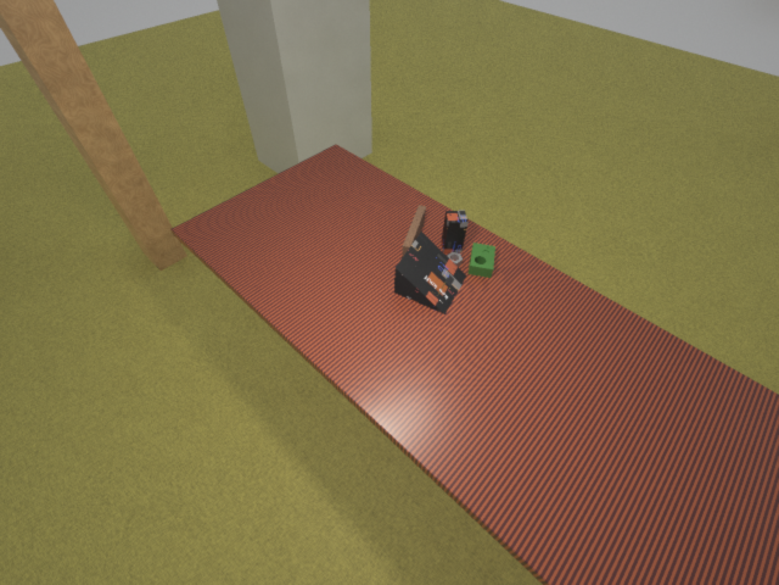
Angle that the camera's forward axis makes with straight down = 39°
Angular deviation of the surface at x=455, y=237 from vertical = 0°
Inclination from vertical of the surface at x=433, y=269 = 56°
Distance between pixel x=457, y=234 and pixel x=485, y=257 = 10 centimetres
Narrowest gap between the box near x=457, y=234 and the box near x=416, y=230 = 7 centimetres
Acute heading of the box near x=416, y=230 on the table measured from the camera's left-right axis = 73°
